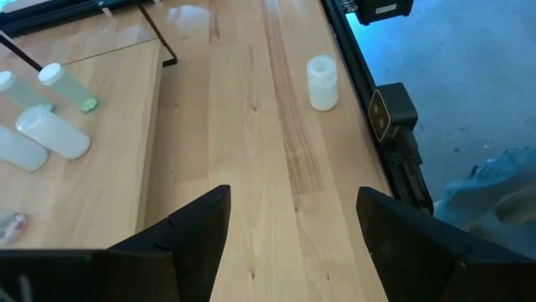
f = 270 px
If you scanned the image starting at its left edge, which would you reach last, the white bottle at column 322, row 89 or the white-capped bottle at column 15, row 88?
the white bottle
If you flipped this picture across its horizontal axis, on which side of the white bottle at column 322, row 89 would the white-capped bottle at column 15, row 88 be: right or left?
left
